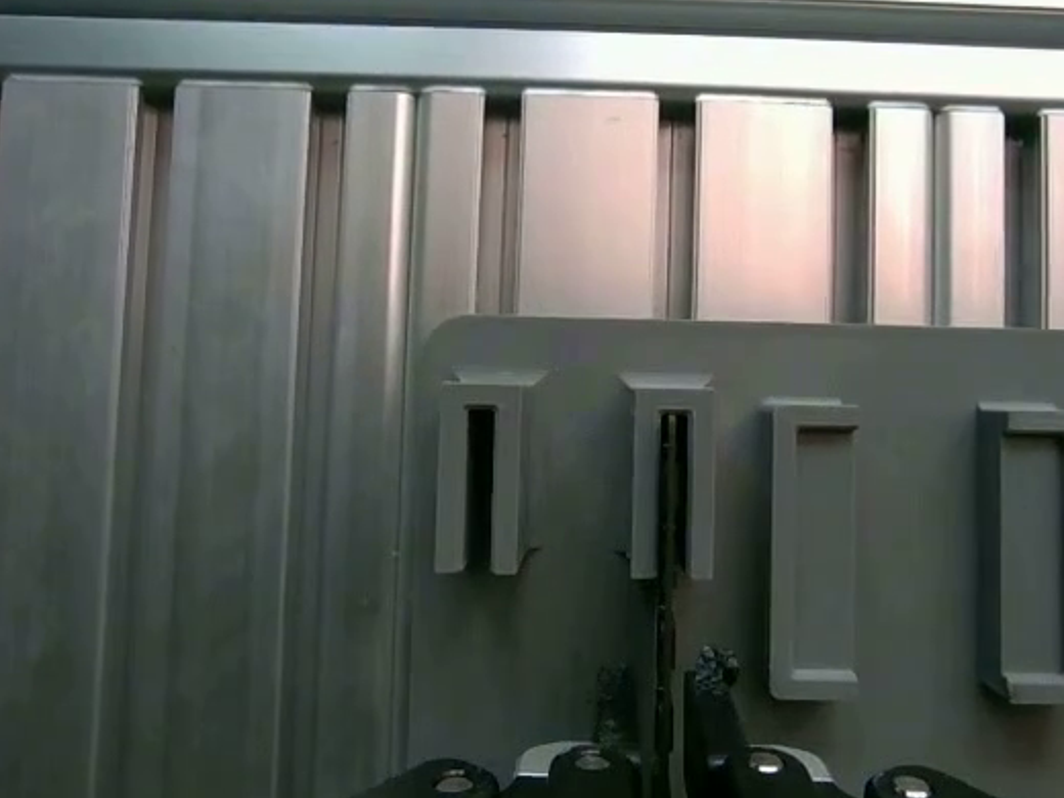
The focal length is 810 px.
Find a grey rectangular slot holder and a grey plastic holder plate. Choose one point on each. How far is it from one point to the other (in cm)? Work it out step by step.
Grey rectangular slot holder: pixel (1036, 508), depth ≈ 16.4 cm
Grey plastic holder plate: pixel (927, 543), depth ≈ 17.2 cm
Gap in the image plane ≈ 2.1 cm
Depth gap = 17.2 - 16.4 = 0.8 cm
Distance = √(gap in the image plane² + depth gap²) = √(2.1² + 0.8²) = 2.2 cm
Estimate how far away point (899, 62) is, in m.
0.18
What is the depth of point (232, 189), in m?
0.18
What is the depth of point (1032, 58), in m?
0.18
